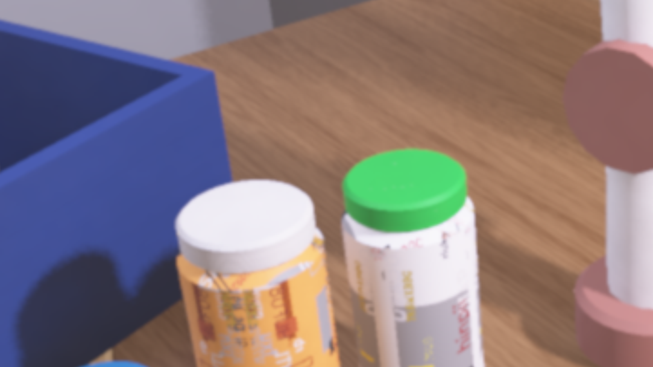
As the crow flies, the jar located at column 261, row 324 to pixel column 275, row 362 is 2.2 cm.
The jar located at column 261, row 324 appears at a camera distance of 58.4 cm.
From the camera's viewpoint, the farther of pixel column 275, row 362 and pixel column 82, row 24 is pixel column 82, row 24.
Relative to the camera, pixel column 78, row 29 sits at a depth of 212.6 cm.
